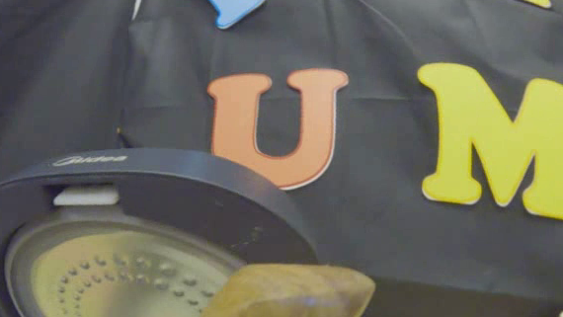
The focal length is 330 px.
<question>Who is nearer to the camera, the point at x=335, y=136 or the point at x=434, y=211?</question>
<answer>point at x=434, y=211</answer>
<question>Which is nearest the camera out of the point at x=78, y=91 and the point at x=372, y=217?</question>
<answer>point at x=372, y=217</answer>
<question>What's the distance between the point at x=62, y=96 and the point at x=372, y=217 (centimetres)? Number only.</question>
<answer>82.9</answer>
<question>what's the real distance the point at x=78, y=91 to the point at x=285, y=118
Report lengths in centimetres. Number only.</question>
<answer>55.9</answer>
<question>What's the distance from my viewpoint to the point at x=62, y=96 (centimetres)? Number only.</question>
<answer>73.3</answer>
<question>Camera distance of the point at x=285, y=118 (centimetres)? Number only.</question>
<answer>75.5</answer>
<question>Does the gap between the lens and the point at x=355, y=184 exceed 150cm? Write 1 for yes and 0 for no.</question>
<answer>0</answer>
